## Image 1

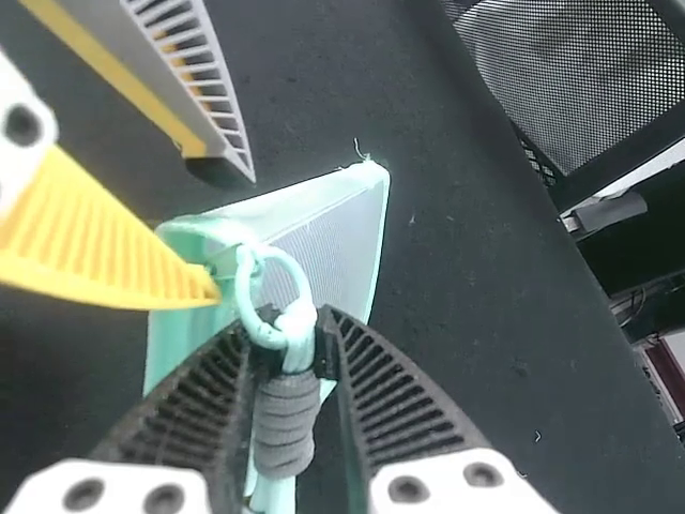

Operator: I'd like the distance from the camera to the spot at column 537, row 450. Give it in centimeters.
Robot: 35.6 cm.
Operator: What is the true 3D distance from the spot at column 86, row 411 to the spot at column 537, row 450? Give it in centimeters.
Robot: 30.2 cm.
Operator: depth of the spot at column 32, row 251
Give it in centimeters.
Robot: 7.1 cm.
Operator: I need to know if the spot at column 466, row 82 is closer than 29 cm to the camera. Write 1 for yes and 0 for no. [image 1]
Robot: 0
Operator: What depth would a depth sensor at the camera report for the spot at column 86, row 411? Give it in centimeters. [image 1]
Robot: 25.0 cm.
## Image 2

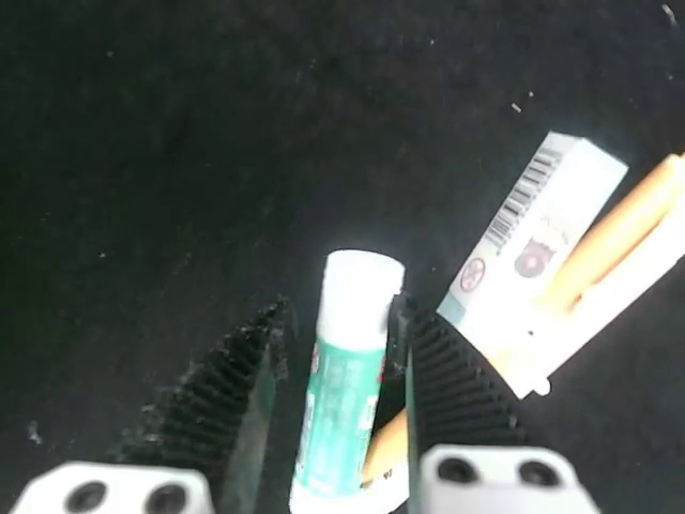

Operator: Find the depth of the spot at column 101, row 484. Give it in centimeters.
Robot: 7.5 cm.
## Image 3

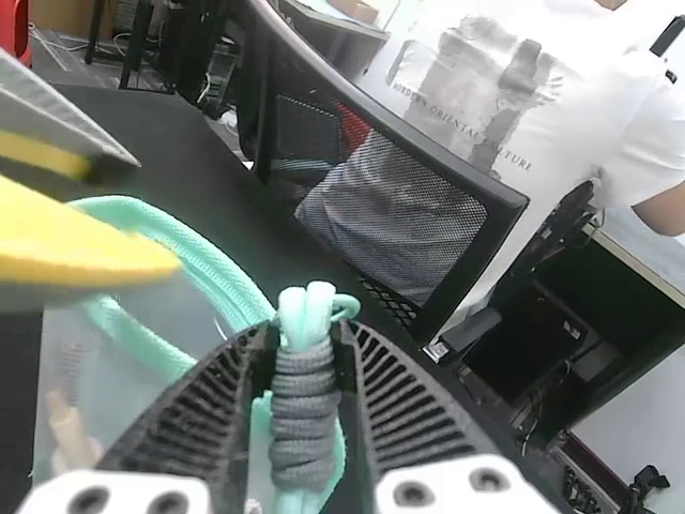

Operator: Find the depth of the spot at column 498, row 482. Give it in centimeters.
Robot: 7.5 cm.
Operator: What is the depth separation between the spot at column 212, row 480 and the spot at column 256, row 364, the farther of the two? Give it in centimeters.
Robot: 3.0 cm.
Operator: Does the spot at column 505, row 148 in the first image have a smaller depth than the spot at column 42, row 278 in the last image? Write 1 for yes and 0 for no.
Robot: 0
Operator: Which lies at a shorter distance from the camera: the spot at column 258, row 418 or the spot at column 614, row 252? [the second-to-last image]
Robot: The spot at column 258, row 418.
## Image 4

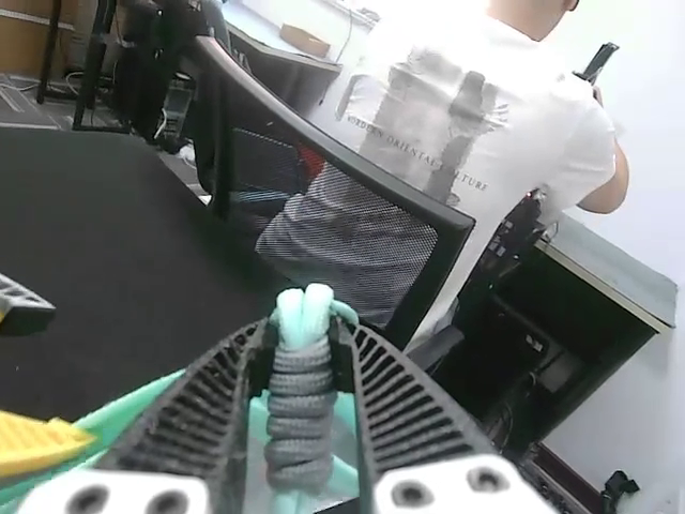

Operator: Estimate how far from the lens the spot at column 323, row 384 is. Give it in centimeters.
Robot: 11.3 cm.
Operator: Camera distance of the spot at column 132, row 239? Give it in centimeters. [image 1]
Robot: 9.1 cm.
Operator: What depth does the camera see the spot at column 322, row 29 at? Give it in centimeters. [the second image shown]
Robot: 11.7 cm.
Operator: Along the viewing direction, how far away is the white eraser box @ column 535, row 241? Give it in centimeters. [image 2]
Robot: 12.3 cm.
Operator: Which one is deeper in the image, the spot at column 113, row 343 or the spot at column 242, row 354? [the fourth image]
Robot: The spot at column 113, row 343.
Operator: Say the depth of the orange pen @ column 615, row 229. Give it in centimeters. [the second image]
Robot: 13.0 cm.
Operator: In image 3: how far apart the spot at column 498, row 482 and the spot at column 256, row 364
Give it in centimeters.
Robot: 5.3 cm.
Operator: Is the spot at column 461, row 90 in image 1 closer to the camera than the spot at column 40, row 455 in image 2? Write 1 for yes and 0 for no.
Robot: 0
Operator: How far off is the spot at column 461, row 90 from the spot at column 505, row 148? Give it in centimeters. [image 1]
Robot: 7.5 cm.
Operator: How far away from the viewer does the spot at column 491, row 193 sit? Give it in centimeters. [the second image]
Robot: 13.4 cm.
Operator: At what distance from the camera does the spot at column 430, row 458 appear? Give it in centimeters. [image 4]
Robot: 8.1 cm.
